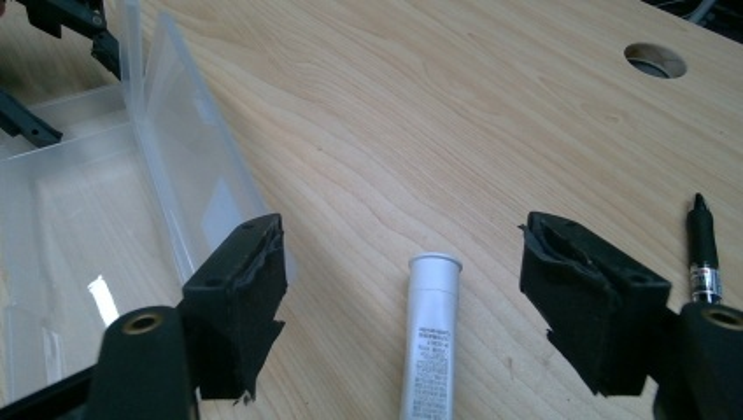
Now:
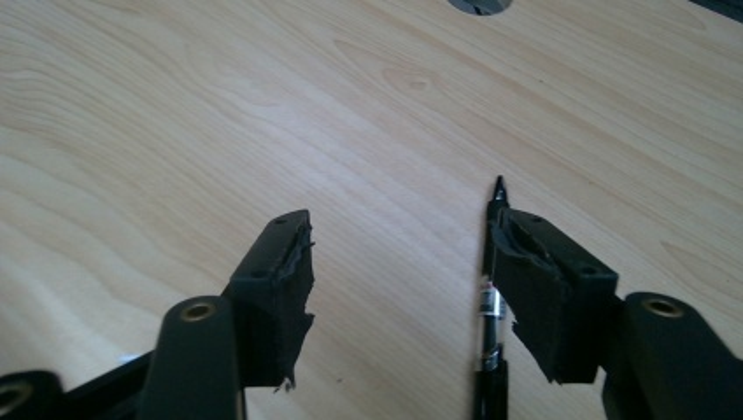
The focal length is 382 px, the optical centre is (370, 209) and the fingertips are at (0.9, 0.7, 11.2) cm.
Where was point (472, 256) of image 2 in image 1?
[677, 250]
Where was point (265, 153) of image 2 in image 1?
[491, 144]
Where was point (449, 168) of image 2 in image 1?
[647, 183]
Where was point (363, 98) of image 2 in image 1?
[568, 121]
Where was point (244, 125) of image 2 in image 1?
[473, 123]
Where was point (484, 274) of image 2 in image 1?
[692, 264]
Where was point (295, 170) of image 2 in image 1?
[518, 162]
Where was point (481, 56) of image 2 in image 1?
[664, 107]
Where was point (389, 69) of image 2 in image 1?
[587, 104]
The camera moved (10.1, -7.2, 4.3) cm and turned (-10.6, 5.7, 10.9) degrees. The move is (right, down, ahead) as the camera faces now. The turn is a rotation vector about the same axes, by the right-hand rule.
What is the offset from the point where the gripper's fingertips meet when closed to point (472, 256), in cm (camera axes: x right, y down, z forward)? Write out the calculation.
In image 1: (677, 250)
Lens distortion: small
With the camera's turn undone = (677, 250) rotated by (10.6, -5.7, -10.9) degrees = (617, 127)
Parallax in x = 617 - 472 = 145 px
Pixels from centre = 617 - 370 = 247 px
Depth = (focal length * move right - pixels from centre * move ahead) / parallax = (382 * 10.1 - 247 * 4.3) / 145 = (3858.2 - 1062.1) / 145 = 2796.1 / 145 = 19.3 cm
Right of the camera = (x - centre x) * depth / focal length = (472 - 370) * 19.3 / 382 = 5.2 cm
Down from the camera = (y - centre y) * depth / focal length = (256 - 209) * 19.3 / 382 = 2.4 cm
From the fingertips = (right, down, depth) - fingertips = (5.2, 2.4, 19.3) - (0.9, 0.7, 11.2) = (4.3, 1.7, 8.1) cm
Between the fingers? no
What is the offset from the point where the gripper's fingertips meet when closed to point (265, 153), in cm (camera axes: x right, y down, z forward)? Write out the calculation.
In image 1: (491, 144)
Lens distortion: small
With the camera's turn undone = (491, 144) rotated by (10.6, -5.7, -10.9) degrees = (434, 52)
Parallax in x = 434 - 265 = 169 px
Pixels from centre = 434 - 370 = 64 px
Depth = (focal length * move right - pixels from centre * move ahead) / parallax = (382 * 10.1 - 64 * 4.3) / 169 = (3858.2 - 275.2) / 169 = 3583 / 169 = 21.2 cm
Right of the camera = (x - centre x) * depth / focal length = (265 - 370) * 21.2 / 382 = -5.8 cm
Down from the camera = (y - centre y) * depth / focal length = (153 - 209) * 21.2 / 382 = -3.1 cm
From the fingertips = (right, down, depth) - fingertips = (-5.8, -3.1, 21.2) - (0.9, 0.7, 11.2) = (-6.7, -3.8, 10.0) cm
Between the fingers? no
